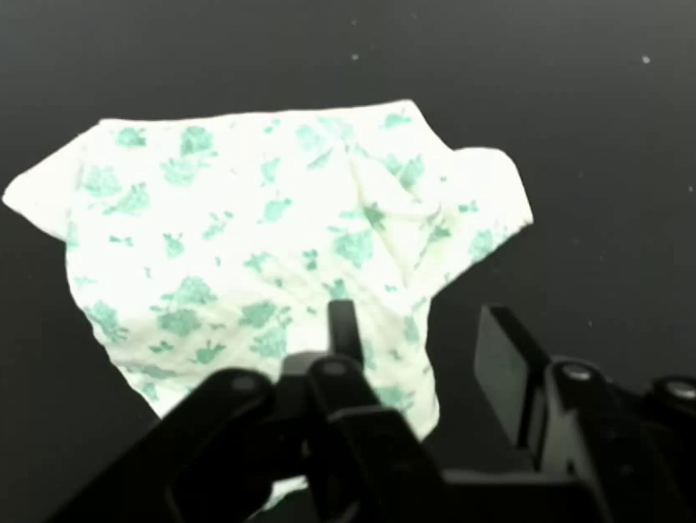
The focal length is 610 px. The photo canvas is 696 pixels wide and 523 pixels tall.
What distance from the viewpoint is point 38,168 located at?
0.232 m

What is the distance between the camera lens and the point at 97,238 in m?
0.226

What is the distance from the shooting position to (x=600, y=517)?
83mm

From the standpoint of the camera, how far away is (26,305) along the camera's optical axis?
26.3 cm

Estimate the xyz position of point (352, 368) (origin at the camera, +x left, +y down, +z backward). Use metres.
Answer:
(-0.001, 0.022, -0.127)

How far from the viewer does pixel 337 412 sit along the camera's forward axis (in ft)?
0.342

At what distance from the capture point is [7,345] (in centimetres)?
26.6

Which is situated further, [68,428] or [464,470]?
[464,470]

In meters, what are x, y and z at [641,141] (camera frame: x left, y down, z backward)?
(-0.126, -0.052, -0.274)

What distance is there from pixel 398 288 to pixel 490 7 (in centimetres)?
12.1

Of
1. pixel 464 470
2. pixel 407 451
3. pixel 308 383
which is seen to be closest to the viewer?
pixel 407 451

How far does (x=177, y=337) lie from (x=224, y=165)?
0.071m

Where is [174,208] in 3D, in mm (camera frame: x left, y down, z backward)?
(68, -21, -234)

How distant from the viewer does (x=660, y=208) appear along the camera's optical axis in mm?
282

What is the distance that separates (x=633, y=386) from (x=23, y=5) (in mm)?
316

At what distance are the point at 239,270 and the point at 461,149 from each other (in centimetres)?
10.9

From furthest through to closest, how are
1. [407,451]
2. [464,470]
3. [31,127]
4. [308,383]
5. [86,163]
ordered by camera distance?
[464,470] > [31,127] > [86,163] > [308,383] > [407,451]

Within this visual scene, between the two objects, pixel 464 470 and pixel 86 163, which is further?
pixel 464 470

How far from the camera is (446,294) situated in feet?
0.922

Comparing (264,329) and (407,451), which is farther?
(264,329)

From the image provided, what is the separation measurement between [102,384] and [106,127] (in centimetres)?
12.2

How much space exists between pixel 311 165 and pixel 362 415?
0.150m

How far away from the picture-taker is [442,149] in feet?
0.814
